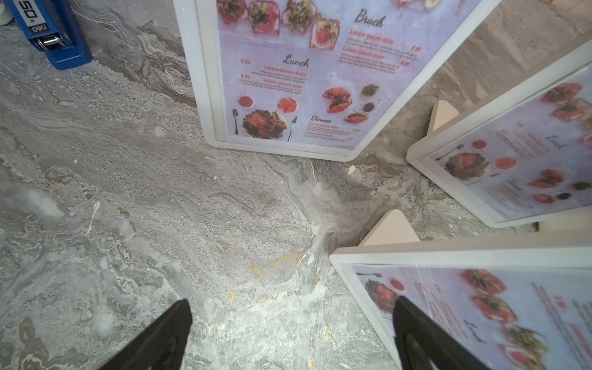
Must the end effector translate rightward to align with the blue stapler at [46, 19]? no
Compute the x-y correction (end-effector frame, no approach) needed to point the gripper at the white plastic menu holder at [305, 72]. [inches] 0.4 inches to the right, 3.6 inches up
Does the TCP fall short of the white plastic menu holder at [305, 72] after 2 inches along its heading? yes
Would a 4.2 inches advance of the TCP along its approach vector fall short of the blue stapler at [46, 19]? yes
